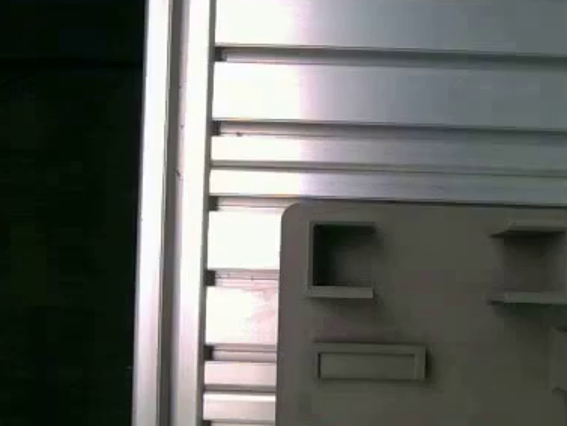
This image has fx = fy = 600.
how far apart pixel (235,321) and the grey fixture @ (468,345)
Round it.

About 5 in apart.

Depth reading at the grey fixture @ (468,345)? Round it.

12 in from the camera.

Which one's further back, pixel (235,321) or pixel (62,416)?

pixel (62,416)

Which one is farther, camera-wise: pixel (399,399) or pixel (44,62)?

Pixel (44,62) is more distant.

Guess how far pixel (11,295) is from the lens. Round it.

It's 44 in away.

